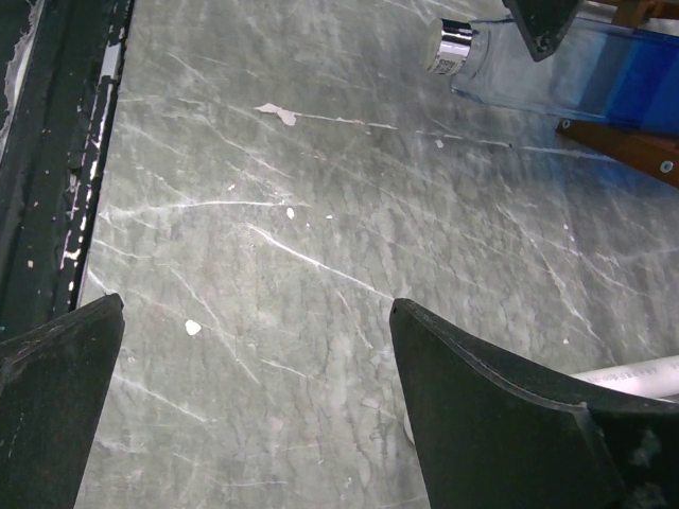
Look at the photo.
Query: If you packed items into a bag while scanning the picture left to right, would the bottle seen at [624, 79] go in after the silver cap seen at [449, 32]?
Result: yes
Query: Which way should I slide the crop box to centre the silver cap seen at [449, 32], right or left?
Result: right
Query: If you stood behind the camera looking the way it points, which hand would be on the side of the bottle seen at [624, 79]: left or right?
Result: right
